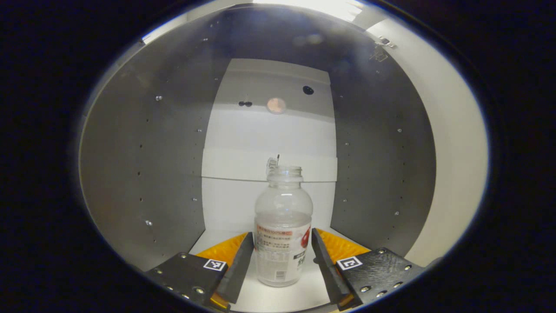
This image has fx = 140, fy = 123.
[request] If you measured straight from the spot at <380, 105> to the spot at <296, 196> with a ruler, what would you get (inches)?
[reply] 10.8 inches.
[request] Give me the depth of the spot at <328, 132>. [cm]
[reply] 39.8 centimeters.
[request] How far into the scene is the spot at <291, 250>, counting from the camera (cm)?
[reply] 11.6 centimeters.
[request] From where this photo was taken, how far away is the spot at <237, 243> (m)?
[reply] 0.103 meters.
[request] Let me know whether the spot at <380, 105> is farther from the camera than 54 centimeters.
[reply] No.
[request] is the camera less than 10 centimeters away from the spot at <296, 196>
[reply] No.
